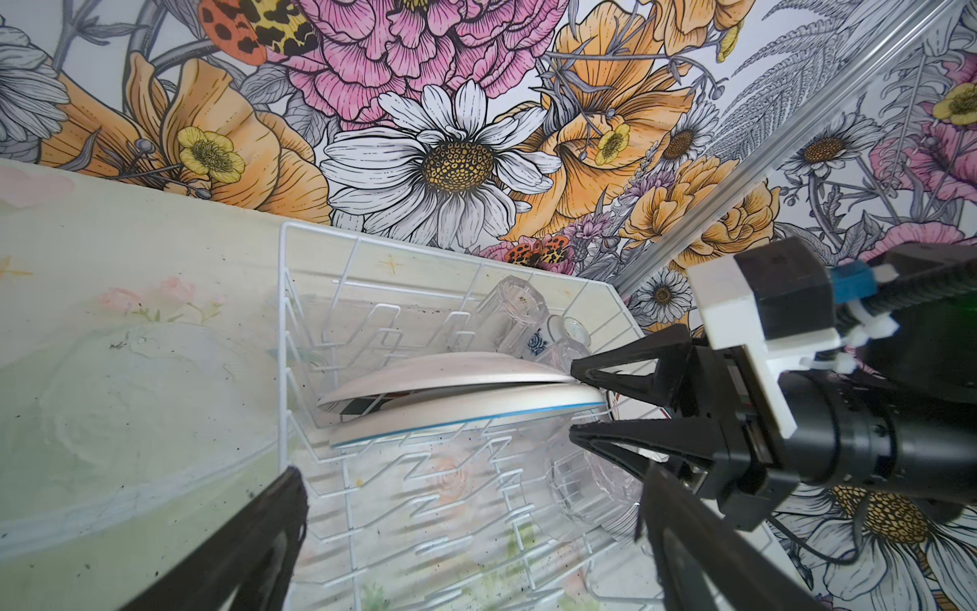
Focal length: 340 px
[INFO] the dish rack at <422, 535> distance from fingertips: 0.250 meters.
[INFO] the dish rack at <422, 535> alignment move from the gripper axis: 0.044 meters left / 0.218 meters down.
